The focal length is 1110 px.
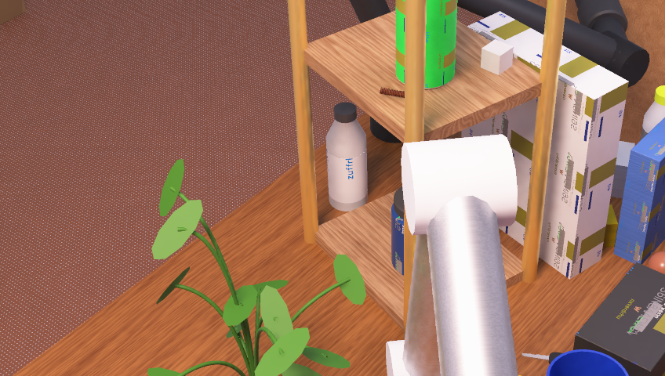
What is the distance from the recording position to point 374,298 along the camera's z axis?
139.0 centimetres

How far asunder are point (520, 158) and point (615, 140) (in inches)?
5.11

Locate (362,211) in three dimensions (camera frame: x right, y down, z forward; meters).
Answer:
(0.041, 0.033, 1.505)

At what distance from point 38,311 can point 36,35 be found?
1289mm

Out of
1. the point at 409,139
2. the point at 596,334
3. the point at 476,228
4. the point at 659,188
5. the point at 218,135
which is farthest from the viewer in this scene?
the point at 218,135

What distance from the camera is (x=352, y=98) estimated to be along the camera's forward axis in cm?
123.6

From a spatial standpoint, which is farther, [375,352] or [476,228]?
[375,352]

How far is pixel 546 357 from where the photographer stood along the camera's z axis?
4.287 ft

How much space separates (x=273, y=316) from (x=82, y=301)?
169.1 centimetres

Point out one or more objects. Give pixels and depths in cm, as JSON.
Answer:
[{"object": "block", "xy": [496, 56], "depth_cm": 122.6}]

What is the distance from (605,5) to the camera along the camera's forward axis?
1589 mm

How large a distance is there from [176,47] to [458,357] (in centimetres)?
289.6

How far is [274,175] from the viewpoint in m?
2.97

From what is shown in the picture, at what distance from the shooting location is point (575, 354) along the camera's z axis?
1195 millimetres

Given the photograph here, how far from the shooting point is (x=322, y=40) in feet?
4.30

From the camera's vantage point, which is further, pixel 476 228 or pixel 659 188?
pixel 659 188

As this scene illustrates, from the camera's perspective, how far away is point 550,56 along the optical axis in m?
1.20

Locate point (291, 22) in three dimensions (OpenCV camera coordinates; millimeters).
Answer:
(-47, -191, 1273)
